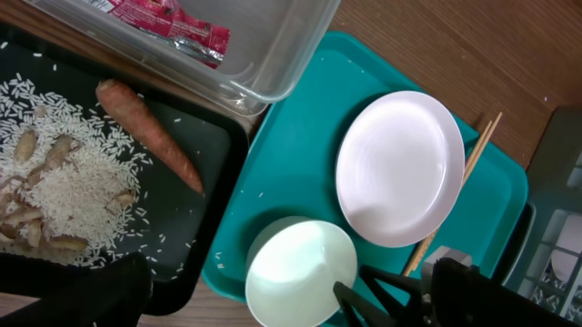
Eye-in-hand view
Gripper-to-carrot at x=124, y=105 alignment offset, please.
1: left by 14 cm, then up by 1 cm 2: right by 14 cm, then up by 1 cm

1

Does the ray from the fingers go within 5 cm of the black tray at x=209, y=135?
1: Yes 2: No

2

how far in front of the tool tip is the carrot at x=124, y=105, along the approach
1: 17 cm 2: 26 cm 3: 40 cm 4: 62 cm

1

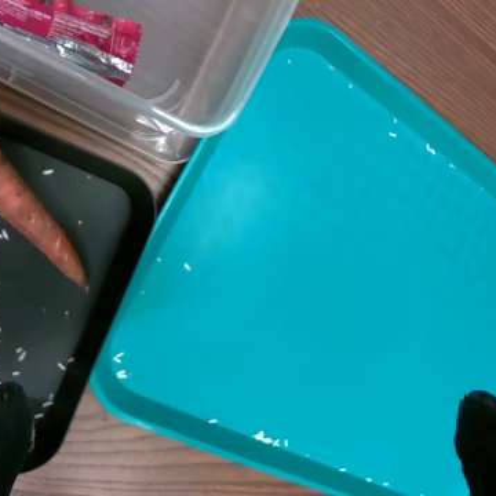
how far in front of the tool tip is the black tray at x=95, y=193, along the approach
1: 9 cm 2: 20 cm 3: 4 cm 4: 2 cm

2

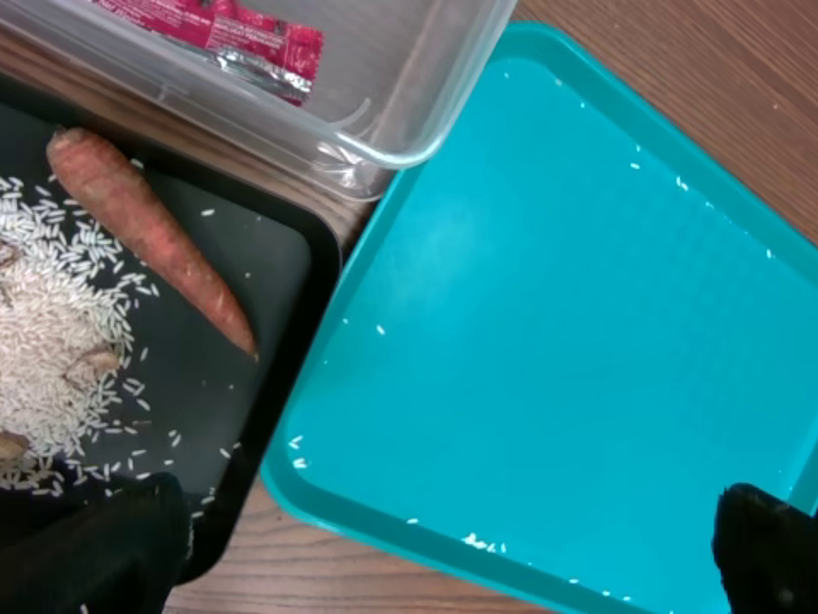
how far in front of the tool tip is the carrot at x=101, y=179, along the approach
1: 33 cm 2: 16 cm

2

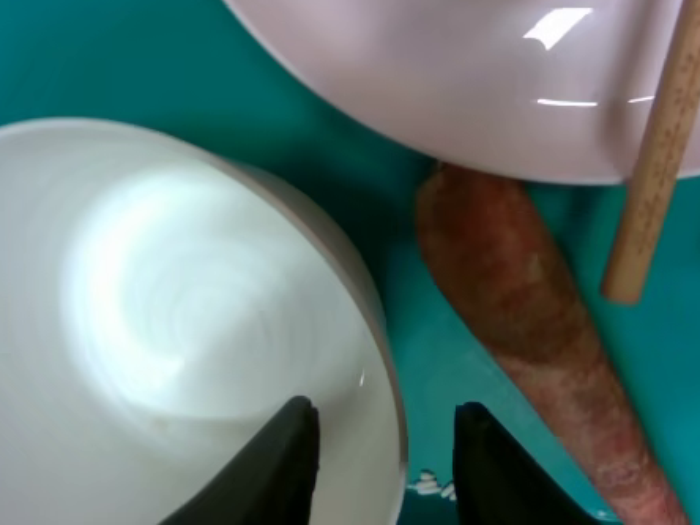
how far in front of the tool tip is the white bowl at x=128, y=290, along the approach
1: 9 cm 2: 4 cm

2

